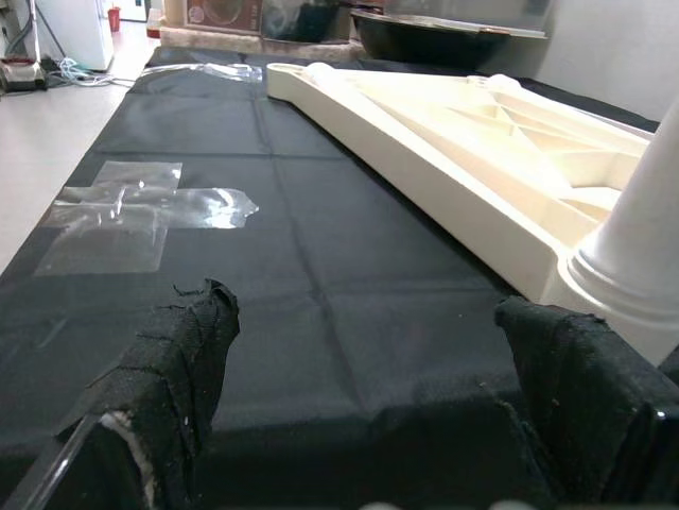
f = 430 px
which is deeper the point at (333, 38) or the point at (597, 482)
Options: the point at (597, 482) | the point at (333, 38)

the point at (333, 38)

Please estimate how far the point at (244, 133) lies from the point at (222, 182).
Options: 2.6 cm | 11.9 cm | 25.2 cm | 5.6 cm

11.9 cm

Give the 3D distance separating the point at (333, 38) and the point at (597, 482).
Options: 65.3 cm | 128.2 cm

128.2 cm

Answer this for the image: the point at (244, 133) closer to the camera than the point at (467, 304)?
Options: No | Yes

No

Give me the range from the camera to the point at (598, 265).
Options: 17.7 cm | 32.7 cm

17.7 cm

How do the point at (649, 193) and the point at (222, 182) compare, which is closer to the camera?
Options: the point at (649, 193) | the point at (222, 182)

the point at (649, 193)

